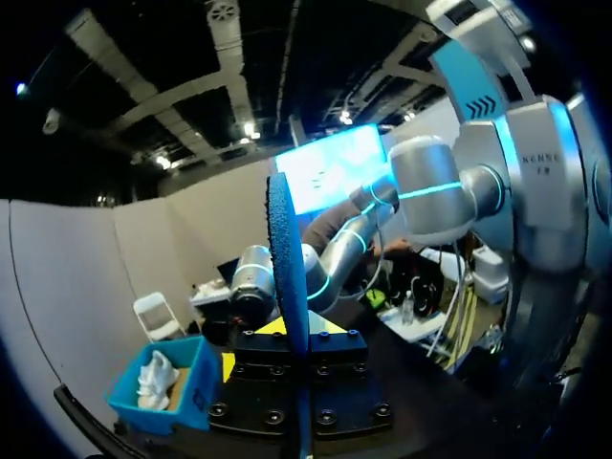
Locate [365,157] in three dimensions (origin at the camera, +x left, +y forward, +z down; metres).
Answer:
(-0.502, 1.522, -0.629)

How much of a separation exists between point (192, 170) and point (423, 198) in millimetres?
7345

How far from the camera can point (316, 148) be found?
169.9 centimetres

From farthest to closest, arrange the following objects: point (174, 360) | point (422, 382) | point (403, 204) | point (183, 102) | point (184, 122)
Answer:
point (184, 122)
point (183, 102)
point (174, 360)
point (422, 382)
point (403, 204)

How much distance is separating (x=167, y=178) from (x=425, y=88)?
911.1cm

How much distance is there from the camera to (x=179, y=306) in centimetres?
212.8

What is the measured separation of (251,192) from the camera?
221.6 cm

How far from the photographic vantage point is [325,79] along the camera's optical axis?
385.8cm

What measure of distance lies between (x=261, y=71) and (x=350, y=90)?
98.09 inches

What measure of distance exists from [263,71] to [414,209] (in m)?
4.585

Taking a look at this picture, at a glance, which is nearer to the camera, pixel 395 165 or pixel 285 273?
pixel 285 273

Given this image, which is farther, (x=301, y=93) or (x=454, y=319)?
(x=301, y=93)

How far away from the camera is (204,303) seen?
5.252 ft

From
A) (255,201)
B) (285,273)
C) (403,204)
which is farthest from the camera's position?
(255,201)

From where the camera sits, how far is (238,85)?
340.5cm

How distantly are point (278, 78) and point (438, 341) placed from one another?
5207mm

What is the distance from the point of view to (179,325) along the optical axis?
69.83 inches

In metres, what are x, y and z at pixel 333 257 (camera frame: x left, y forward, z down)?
(-0.075, 0.525, 0.062)

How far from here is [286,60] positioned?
9.847 ft

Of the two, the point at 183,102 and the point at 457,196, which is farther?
the point at 183,102

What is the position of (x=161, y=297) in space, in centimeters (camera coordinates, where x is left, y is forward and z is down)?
(164.1, 181.3, 73.0)

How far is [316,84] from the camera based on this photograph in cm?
400.4

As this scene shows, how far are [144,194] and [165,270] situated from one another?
4775mm
